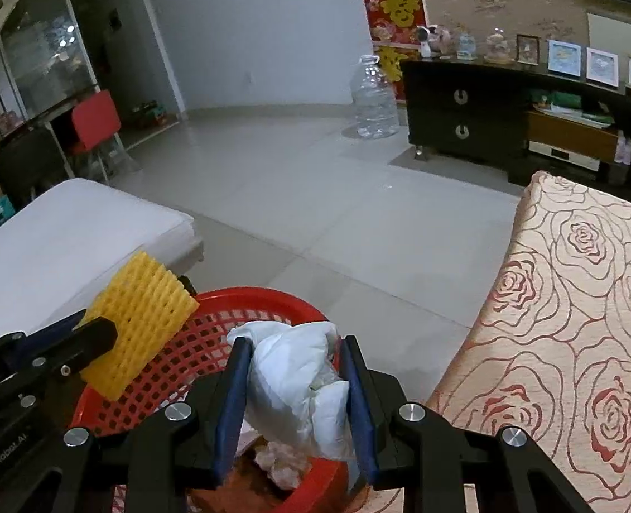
Query: Which of the spot at column 161, row 284 and the spot at column 250, row 29 is at the greater distance from the camera?
Result: It would be the spot at column 250, row 29.
Query: Which of the spot at column 441, row 116 and the spot at column 255, row 133 is at the greater distance from the camera?
Result: It would be the spot at column 255, row 133.
Query: Which of the spot at column 312, row 70 and the spot at column 51, row 405 is at the greater distance from the camera?
Result: It would be the spot at column 312, row 70.
Query: What's the camera depth reading for the spot at column 99, row 308? (Unit: meters)
Result: The spot at column 99, row 308 sits about 0.153 metres away.
Query: How far apart are the spot at column 99, row 308 and the spot at column 51, row 405 in real space, point to point? (Unit: meters)
Result: Somewhere around 0.066 metres.
Query: Using depth, how far is the spot at column 161, row 284 from the spot at column 312, row 70? (Unit: meters)
Result: Straight line: 2.211 metres.
Query: Based on this photo, what's the distance between the spot at column 441, row 116 and the spot at column 255, row 133? (Unit: meters)
Result: I get 1.338 metres.
